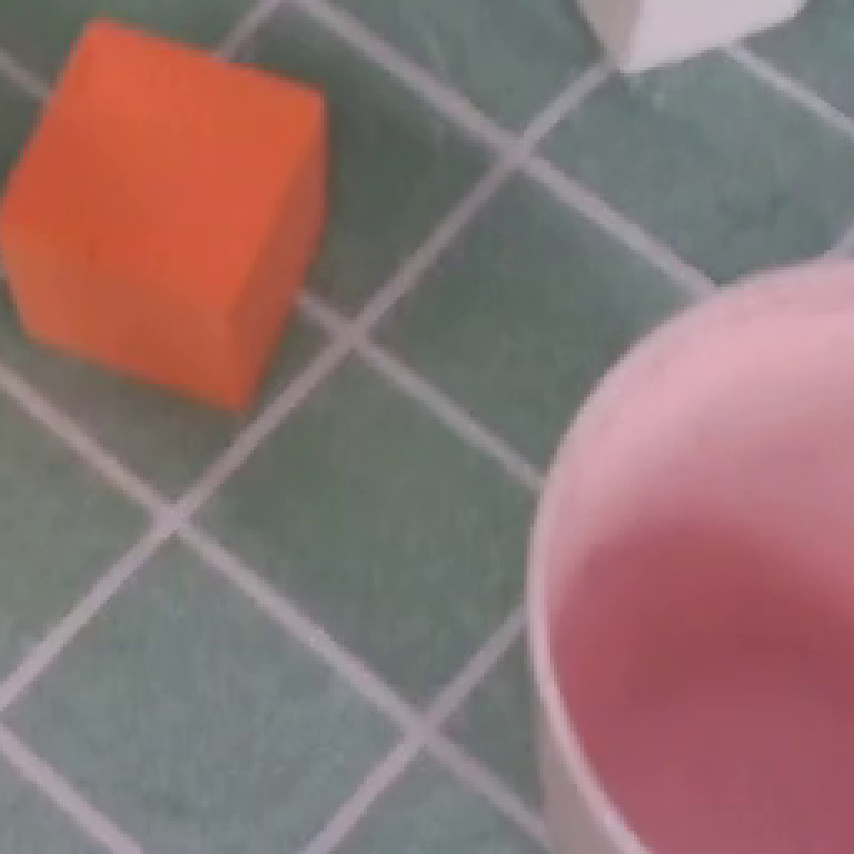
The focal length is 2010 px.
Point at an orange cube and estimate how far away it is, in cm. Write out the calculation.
Location: (158, 218)
Opposite edges: (106, 362), (220, 59)
Size in pixels = √((220 − 106)² + (362 − 59)²) = 324 px
Physical size ≈ 4.9 cm
Depth = focal length × physical size / size in pixels = 2010 × 4.9 / 324 = 30.4 cm
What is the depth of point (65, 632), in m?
0.294
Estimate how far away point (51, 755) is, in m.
0.287
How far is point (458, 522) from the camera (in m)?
0.303
